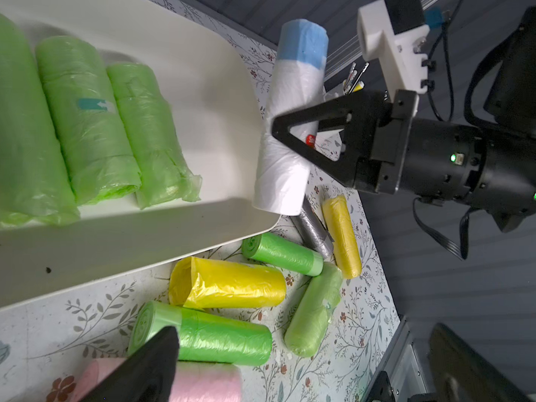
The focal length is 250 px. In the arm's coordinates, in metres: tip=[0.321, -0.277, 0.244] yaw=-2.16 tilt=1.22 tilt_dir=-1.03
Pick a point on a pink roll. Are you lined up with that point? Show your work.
Pink roll: pixel (205, 397)
Going straight down, the gripper lands at: (105, 349)
Gap right in the image ≈ 0.076 m
Gap up in the image ≈ -0.035 m
Image right, in the arm's axes = (cos(yaw), sin(yaw)) = (cos(-2.16), sin(-2.16)) = (-0.556, -0.831)
Image up, in the arm's axes = (-sin(yaw), cos(yaw)) = (0.831, -0.556)
Move = gap right * image right + gap up * image up = 0.076 * (-0.556, -0.831) + (-0.035) * (0.831, -0.556) = (-0.071, -0.044) m
Target = tip + move = (0.321, -0.277) + (-0.071, -0.044) = (0.250, -0.321) m
Length of the move = sqrt((-0.071)^2 + (-0.044)^2) = 0.084 m
Lined up (within 0.02 m)? 0.084 >= 0.02, so no
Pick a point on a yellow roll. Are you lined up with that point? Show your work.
Yellow roll: pixel (207, 283)
Going straight down, the gripper lands at: (105, 349)
Gap right in the image ≈ 0.057 m
Gap up in the image ≈ 0.055 m
Image right, in the arm's axes = (cos(yaw), sin(yaw)) = (cos(-2.16), sin(-2.16)) = (-0.556, -0.831)
Image up, in the arm's axes = (-sin(yaw), cos(yaw)) = (0.831, -0.556)
Move = gap right * image right + gap up * image up = 0.057 * (-0.556, -0.831) + 0.055 * (0.831, -0.556) = (0.014, -0.078) m
Target = tip + move = (0.321, -0.277) + (0.014, -0.078) = (0.335, -0.355) m
Length of the move = sqrt(0.014^2 + (-0.078)^2) = 0.079 m
Lined up (within 0.02 m)? 0.079 >= 0.02, so no
